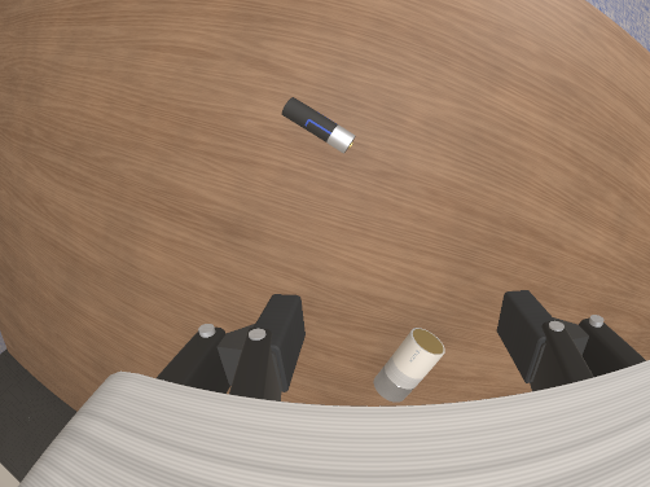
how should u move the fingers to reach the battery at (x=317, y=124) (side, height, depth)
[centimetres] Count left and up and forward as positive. 4.6, 6.4, 11.4
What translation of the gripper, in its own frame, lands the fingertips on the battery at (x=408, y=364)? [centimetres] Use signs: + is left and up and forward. -1.8, -11.1, 10.1
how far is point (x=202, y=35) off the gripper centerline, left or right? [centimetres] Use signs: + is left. 13.8
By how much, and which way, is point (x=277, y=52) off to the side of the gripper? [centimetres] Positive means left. 7.6
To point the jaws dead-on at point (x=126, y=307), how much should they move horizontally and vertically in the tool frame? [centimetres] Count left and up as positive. 26.6, -9.7
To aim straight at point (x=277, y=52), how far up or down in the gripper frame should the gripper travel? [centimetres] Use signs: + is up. 11.8
